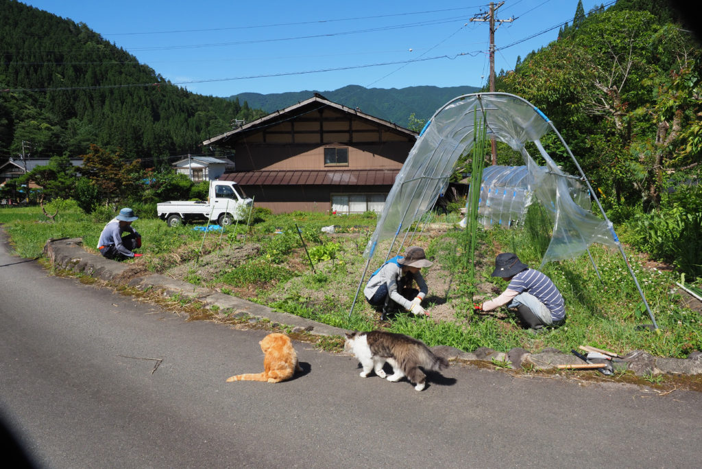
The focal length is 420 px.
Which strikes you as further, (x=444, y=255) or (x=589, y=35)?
(x=589, y=35)

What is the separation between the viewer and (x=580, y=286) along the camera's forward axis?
6.12 metres

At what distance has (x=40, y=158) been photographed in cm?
4728

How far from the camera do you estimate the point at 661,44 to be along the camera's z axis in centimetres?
801

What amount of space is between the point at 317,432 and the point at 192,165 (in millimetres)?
52594

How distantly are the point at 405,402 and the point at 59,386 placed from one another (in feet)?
10.9

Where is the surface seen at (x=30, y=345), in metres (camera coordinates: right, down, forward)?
(-3.95, 1.36, 5.17)

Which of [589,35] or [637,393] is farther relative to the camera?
[589,35]

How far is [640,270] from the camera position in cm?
664

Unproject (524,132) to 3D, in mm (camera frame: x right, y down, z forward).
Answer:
(2589, -1522, 6246)

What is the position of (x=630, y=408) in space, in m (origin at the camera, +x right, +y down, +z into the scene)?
(2.35, 1.46, 3.53)

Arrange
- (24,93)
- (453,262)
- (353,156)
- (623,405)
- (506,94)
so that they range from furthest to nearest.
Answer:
(24,93), (353,156), (453,262), (506,94), (623,405)

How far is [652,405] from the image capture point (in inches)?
140

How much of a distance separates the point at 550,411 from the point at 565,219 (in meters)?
3.05

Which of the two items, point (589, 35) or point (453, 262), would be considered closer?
point (453, 262)

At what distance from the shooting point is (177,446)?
3.15 meters

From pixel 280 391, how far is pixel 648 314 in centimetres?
453

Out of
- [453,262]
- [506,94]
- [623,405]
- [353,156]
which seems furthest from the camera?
[353,156]

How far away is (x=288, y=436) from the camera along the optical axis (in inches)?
129

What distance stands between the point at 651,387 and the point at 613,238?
6.86 ft

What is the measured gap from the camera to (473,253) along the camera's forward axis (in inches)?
233

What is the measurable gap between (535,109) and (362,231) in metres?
7.87

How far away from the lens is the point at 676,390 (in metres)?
3.77
